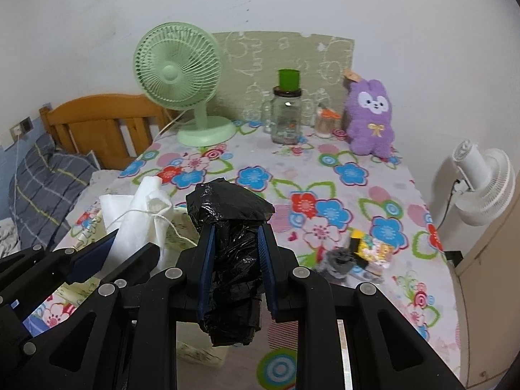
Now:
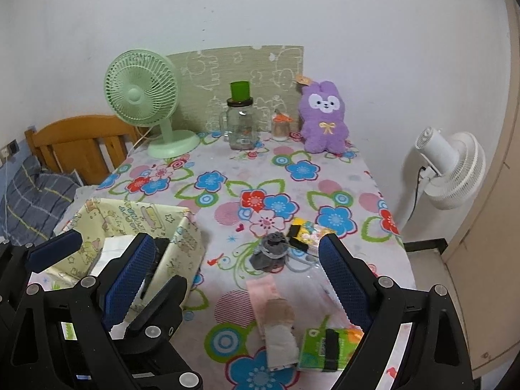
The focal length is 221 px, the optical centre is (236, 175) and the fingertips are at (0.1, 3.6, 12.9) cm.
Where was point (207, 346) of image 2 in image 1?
[260, 374]
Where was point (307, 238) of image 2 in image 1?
[367, 254]
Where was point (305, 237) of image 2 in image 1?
[365, 253]
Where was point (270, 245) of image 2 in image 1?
[338, 264]
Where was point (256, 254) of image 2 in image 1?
[320, 272]
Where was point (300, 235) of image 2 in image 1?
[361, 250]
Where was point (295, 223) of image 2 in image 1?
[355, 236]
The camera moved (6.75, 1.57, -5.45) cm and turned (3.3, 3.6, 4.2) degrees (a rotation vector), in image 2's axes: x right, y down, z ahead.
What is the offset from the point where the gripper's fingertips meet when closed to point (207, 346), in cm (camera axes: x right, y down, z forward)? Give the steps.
In image 1: (260, 374)
Lens distortion: too large to triangulate
Depth by eye ~ 21.1 cm
Right of the camera ~ -3.5 cm
Down from the camera ~ 21.1 cm
From the fingertips = (right, down, depth) - fingertips = (-3.5, 21.1, 21.1) - (0.1, 3.6, 12.9) = (-3.6, 17.5, 8.2) cm
Between the fingers? no
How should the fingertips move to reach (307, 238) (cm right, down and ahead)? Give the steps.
In image 1: (367, 254)
Lens distortion: too large to triangulate
Depth by eye ~ 31.4 cm
Right of the camera ~ 10.8 cm
Down from the camera ~ 9.6 cm
From the fingertips = (right, down, depth) - fingertips = (10.8, 9.6, 31.4) - (0.1, 3.6, 12.9) = (10.7, 6.0, 18.5) cm
Between the fingers? no
